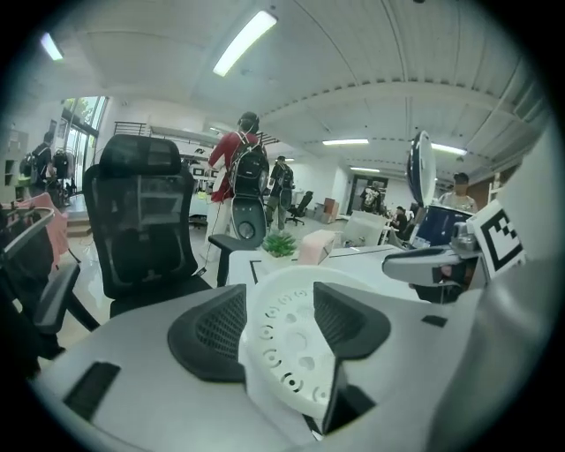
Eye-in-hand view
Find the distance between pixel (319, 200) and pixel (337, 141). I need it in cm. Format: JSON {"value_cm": 276.8}
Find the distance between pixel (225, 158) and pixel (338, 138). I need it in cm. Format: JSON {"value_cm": 390.2}
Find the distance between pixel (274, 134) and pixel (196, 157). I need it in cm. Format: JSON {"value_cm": 248.8}
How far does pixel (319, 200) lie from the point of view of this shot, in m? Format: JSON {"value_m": 5.430}
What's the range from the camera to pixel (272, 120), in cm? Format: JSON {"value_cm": 284.9}
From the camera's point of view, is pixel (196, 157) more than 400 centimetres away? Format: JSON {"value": false}
